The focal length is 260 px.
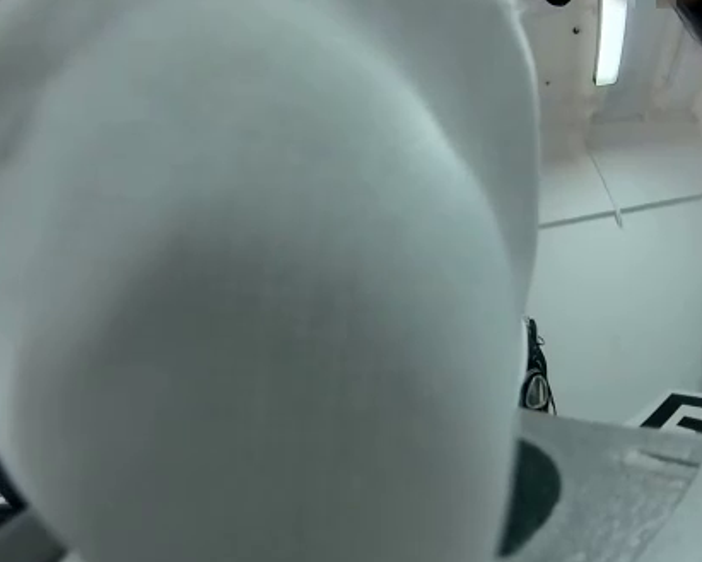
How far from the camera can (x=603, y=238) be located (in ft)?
5.401

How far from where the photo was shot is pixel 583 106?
173.5cm

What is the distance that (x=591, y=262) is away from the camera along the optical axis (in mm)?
1692

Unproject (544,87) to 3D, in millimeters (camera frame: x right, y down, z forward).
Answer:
(1912, -1927, 1746)

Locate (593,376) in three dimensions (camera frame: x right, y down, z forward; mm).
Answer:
(1949, 838, 1537)

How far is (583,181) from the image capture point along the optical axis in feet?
5.921

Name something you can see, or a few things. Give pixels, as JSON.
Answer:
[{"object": "fabric", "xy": [239, 282]}]

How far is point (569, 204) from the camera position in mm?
1871

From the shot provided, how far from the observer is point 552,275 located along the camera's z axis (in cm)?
188.6

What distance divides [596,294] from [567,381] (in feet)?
2.565

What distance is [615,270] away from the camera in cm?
156.0

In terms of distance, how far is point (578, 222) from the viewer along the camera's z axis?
179.8 cm
